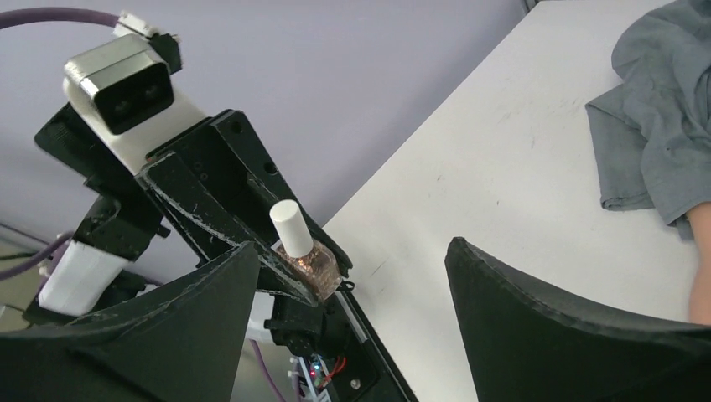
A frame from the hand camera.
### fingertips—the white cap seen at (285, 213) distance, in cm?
approximately 5.0 cm

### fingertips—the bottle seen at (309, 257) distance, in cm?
approximately 5.9 cm

